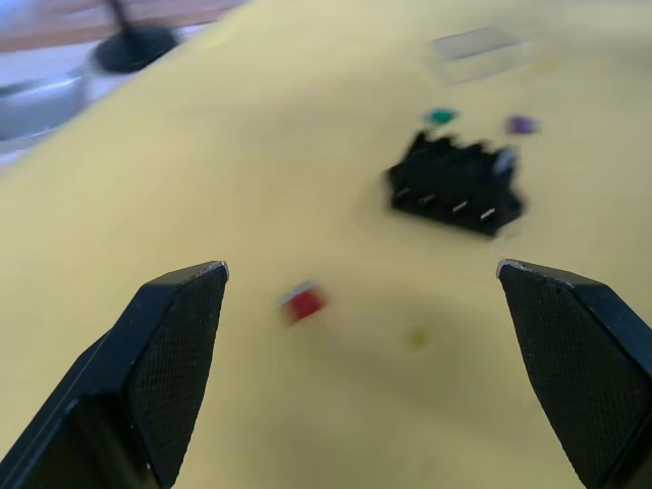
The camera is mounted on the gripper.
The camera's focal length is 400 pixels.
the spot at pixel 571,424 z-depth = 7.3 centimetres
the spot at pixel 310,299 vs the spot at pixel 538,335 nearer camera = The spot at pixel 538,335
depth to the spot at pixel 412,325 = 18.0 centimetres
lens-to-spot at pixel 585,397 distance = 6.9 centimetres
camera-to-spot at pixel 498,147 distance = 26.3 centimetres
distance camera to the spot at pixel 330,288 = 20.5 centimetres
